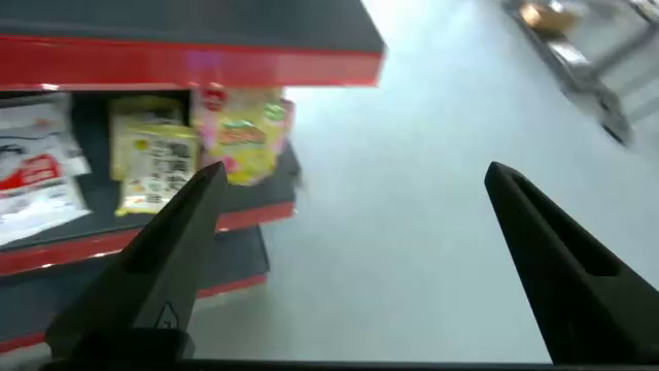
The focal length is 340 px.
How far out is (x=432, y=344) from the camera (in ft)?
4.288

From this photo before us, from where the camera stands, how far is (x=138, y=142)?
659mm

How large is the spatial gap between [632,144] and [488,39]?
1.345 metres

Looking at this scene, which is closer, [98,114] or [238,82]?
[238,82]

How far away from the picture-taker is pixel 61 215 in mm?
565

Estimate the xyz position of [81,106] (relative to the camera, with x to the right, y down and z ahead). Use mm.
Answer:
(-492, -157, 670)

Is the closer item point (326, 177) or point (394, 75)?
point (326, 177)

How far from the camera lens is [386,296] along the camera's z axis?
1.334m

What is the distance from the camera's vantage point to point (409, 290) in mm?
1381

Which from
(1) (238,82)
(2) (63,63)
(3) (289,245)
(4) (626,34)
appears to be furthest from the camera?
(4) (626,34)

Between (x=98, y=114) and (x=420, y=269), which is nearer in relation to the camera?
(x=98, y=114)

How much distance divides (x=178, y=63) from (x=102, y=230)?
429mm

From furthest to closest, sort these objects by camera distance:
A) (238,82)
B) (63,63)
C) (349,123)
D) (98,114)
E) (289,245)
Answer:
(349,123)
(289,245)
(98,114)
(238,82)
(63,63)

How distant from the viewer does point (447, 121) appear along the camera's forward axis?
1.910 meters

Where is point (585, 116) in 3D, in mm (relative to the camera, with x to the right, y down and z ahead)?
(1859, -504, 2499)

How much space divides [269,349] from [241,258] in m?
0.312

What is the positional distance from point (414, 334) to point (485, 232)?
0.671m

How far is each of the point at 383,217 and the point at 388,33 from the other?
1.244 m

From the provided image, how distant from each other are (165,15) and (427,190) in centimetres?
149.0

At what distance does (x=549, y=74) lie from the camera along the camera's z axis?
8.407 ft

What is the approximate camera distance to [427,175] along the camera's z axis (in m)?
1.693

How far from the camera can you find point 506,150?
2.014 metres

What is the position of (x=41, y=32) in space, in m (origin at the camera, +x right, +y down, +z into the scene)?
(-0.217, -0.115, 0.255)
